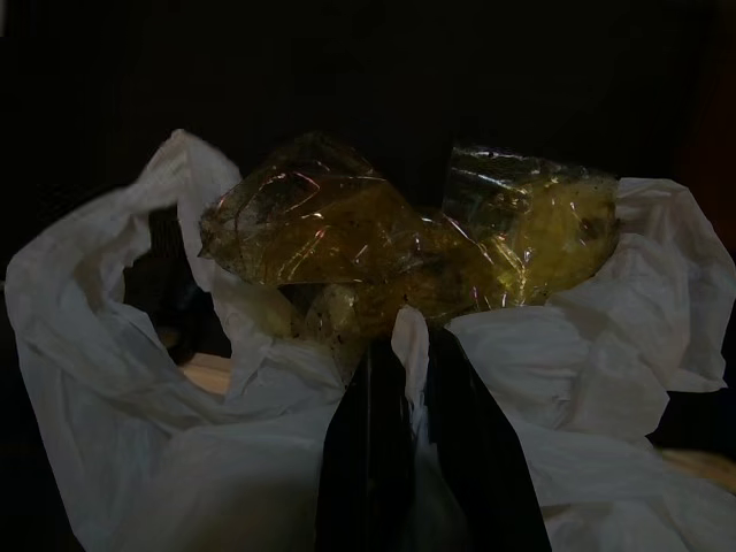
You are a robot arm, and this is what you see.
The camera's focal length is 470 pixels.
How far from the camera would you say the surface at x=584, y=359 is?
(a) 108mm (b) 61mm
a
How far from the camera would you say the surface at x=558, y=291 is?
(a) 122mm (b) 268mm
a
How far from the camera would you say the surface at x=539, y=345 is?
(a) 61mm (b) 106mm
b
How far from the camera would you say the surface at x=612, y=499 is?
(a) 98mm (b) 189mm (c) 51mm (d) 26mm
a
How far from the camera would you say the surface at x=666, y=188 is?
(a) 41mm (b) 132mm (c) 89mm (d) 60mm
b
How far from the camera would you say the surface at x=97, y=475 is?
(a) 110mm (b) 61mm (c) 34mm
a
